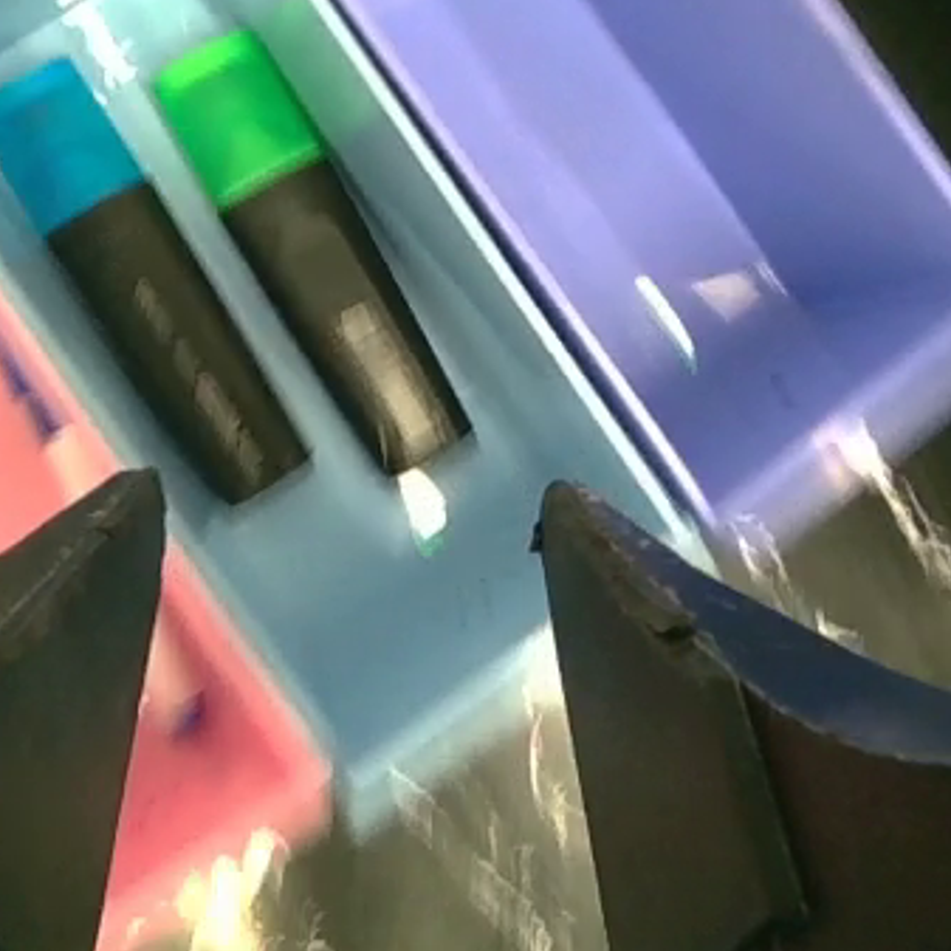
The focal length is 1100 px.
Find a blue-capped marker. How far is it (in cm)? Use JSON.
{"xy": [60, 153], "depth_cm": 23.5}
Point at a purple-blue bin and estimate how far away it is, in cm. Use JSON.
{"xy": [743, 232], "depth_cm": 26.3}
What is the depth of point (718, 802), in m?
0.08
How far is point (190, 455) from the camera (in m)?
0.24
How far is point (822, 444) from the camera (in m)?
0.19
